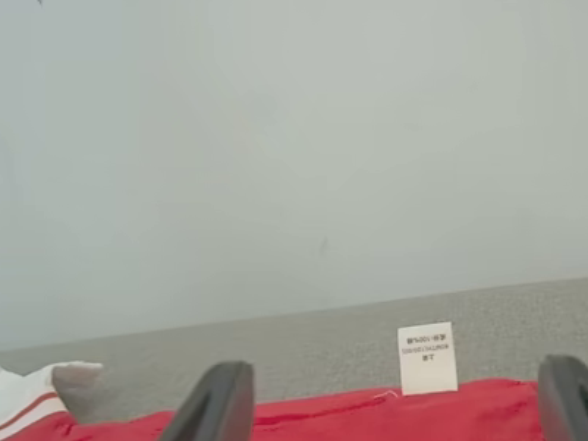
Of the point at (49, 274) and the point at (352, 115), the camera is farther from the point at (49, 274).
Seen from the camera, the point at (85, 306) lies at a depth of 758 mm.
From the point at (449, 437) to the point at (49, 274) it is 543 mm.
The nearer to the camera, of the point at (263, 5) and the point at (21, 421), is the point at (21, 421).
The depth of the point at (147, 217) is 717 mm.
